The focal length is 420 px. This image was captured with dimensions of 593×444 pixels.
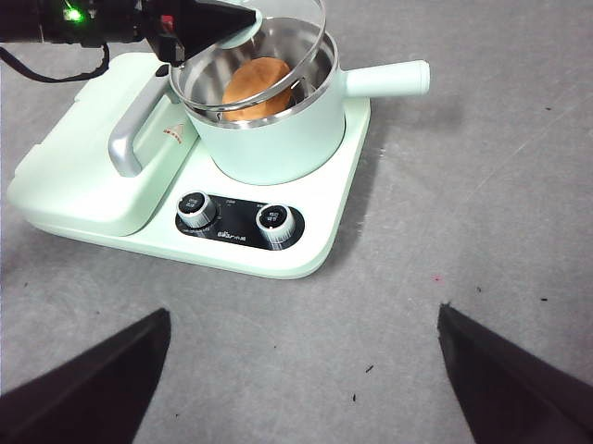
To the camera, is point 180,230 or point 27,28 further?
point 180,230

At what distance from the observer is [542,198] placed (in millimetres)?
429

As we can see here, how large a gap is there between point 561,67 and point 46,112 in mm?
747

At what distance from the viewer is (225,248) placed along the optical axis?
1.298 feet

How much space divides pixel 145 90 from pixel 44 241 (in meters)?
0.233

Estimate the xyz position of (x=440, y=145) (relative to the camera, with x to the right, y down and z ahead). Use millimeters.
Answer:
(160, -88, 492)

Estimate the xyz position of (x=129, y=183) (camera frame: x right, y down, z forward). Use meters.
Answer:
(-0.175, -0.037, 0.419)

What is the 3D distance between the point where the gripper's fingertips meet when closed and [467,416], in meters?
0.048

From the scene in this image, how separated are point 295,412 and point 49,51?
0.788 metres

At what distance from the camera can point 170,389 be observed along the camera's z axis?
383 mm

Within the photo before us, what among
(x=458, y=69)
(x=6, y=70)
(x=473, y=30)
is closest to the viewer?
(x=458, y=69)

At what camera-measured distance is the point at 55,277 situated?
478 mm

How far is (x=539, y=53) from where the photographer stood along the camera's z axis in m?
0.550

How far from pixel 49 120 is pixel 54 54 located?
0.200 m

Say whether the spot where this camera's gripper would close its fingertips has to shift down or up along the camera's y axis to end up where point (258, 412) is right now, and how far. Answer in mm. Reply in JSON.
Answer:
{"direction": "down", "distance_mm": 135}

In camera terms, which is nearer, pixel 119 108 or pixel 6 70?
pixel 119 108

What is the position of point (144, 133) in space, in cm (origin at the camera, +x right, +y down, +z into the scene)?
(-16.3, -8.9, 42.8)

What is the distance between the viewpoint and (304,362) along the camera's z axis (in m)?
0.376

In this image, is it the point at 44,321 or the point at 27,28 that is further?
the point at 44,321

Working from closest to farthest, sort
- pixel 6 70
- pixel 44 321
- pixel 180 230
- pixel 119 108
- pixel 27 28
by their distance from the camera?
pixel 27 28 → pixel 180 230 → pixel 44 321 → pixel 119 108 → pixel 6 70

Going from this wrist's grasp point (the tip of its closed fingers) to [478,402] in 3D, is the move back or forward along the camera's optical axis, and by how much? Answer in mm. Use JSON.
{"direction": "back", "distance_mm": 24}

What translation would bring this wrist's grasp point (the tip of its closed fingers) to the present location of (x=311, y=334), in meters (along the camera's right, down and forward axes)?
(0.006, 0.077, 0.267)

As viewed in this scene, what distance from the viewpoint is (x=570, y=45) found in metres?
0.548

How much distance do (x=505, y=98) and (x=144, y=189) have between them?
0.435 meters

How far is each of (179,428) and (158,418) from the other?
22 millimetres

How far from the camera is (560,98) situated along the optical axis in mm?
500

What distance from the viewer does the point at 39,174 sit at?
44.8cm
